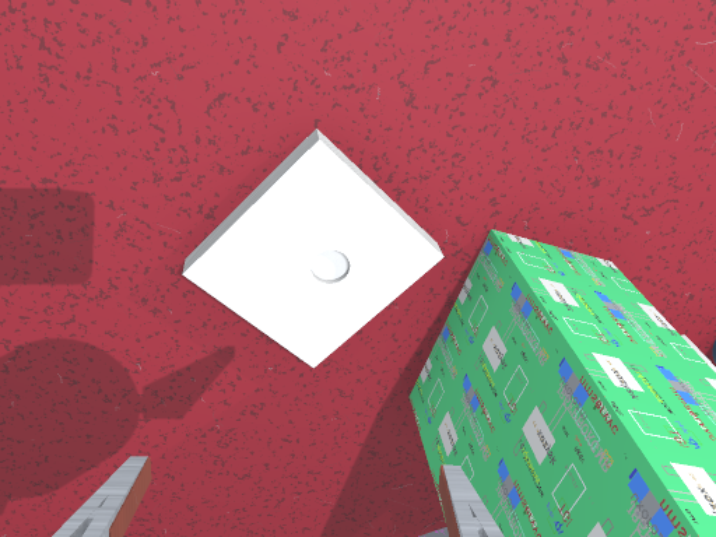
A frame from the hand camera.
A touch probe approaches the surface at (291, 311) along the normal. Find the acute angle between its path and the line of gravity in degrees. About 0°
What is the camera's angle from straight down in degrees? About 32°
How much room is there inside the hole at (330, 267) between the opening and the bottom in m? About 0.004 m
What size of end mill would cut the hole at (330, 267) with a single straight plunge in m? About 0.022 m
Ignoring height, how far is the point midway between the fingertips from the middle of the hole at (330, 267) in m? About 0.062 m
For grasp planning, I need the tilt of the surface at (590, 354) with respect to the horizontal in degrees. About 90°
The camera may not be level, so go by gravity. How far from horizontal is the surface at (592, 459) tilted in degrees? About 90°
